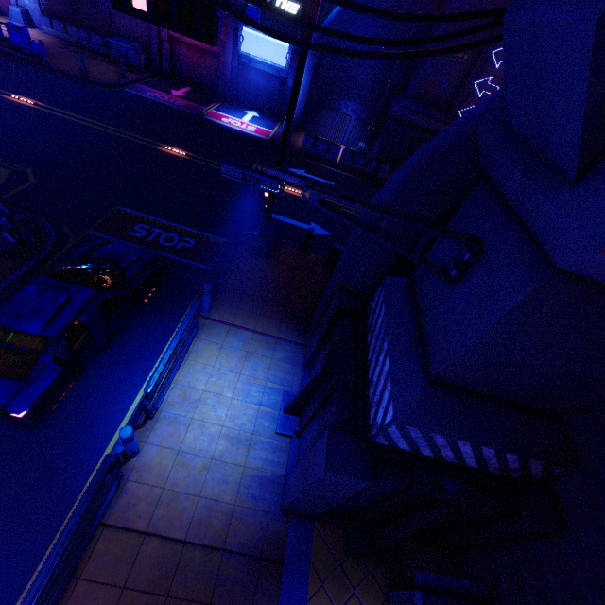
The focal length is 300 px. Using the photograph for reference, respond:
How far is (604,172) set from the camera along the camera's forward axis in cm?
215

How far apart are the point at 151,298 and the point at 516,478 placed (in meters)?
9.37

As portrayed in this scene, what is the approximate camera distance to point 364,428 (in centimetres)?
478

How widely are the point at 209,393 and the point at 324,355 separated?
295 centimetres

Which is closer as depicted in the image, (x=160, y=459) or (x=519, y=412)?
(x=519, y=412)

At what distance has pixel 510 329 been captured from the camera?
3152 mm

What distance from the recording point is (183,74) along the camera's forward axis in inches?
922

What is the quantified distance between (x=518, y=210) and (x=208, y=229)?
1080cm

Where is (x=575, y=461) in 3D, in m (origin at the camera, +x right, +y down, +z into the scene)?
(3.76, 2.20, 4.18)

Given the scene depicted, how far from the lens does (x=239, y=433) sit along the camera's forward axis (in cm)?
690

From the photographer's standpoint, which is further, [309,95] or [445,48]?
[309,95]

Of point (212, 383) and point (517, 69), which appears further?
point (212, 383)

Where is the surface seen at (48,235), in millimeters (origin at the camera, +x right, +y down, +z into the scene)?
(-7794, -2046, 9289)

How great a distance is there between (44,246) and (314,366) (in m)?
8.70

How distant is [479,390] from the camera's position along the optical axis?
3.97 meters

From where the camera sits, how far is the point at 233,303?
31.0ft

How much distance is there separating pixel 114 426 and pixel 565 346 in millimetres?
7884

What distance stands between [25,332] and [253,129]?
19.5 metres

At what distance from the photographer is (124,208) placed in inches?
450

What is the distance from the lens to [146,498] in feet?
18.6

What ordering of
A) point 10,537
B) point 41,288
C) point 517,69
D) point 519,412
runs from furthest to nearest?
point 41,288, point 10,537, point 519,412, point 517,69

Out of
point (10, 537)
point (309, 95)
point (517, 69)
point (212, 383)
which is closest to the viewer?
point (517, 69)

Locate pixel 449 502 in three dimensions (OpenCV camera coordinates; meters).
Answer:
(2.21, 3.01, 4.55)
